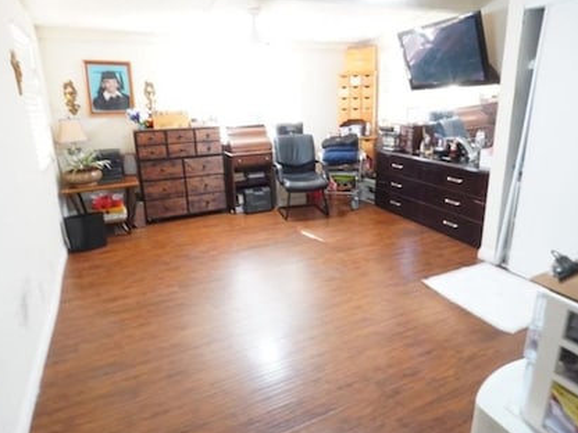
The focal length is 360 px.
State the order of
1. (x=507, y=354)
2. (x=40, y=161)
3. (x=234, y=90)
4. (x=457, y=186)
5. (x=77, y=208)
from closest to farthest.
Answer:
(x=507, y=354) < (x=40, y=161) < (x=457, y=186) < (x=77, y=208) < (x=234, y=90)

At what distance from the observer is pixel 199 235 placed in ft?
13.1

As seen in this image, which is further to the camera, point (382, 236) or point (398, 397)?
point (382, 236)

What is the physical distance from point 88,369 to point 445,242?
3076 mm

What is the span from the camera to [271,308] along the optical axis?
99.1 inches

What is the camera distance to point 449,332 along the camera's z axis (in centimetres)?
220

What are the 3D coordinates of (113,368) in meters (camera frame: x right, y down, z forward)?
(-0.95, 0.82, 2.00)

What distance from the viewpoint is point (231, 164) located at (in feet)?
14.9

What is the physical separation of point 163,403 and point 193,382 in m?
0.17

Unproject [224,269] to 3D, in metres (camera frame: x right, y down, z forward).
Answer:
(-0.55, 0.45, 3.12)

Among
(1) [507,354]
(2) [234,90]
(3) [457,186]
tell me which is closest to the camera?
(1) [507,354]

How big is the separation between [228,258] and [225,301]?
759mm

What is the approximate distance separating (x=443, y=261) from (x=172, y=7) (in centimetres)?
338

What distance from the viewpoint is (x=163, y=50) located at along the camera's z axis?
4.40 m

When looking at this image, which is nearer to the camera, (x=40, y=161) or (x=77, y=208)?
(x=40, y=161)

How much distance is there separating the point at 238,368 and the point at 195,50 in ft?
13.2

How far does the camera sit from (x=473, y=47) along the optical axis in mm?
3278

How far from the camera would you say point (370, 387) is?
5.96 ft

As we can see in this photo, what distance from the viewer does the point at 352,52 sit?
198 inches

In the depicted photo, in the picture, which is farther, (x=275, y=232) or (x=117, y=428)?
(x=275, y=232)

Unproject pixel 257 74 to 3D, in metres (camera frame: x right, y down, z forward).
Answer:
(-0.43, -1.98, 4.91)

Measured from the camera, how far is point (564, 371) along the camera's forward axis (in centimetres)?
102

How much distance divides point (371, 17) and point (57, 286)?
3914mm
